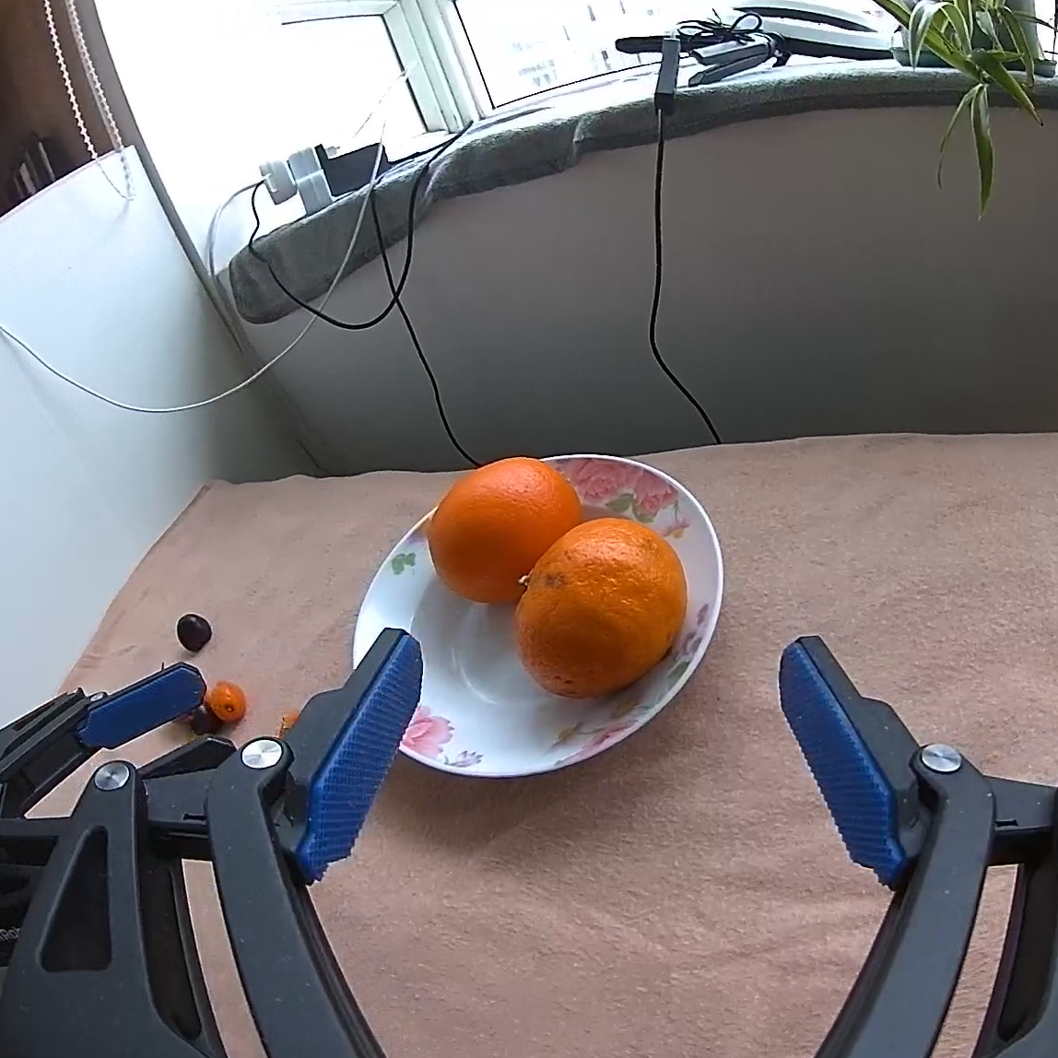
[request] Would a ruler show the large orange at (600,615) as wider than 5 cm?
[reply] Yes
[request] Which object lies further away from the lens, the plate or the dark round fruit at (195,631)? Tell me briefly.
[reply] Farther: the dark round fruit
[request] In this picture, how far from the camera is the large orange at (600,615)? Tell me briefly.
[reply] The camera is 18.7 cm from the large orange at (600,615).
